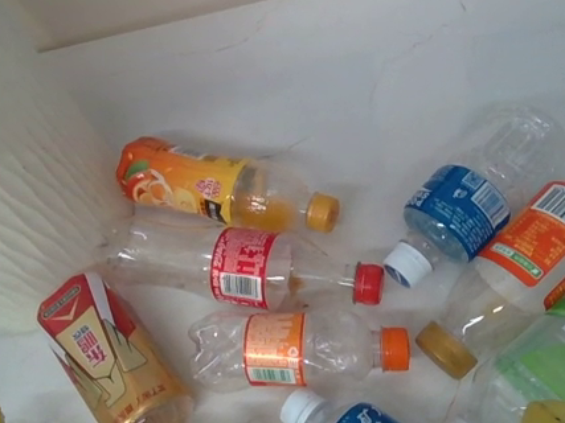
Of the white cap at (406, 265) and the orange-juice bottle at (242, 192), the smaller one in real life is the white cap.
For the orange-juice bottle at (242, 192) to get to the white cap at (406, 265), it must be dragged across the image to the right.
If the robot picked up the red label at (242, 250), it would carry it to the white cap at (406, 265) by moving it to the right in the frame.
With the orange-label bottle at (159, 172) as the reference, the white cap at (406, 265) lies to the right in the picture.
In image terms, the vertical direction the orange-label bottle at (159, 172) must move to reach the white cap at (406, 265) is down.
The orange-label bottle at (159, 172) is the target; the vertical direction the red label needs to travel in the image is up.
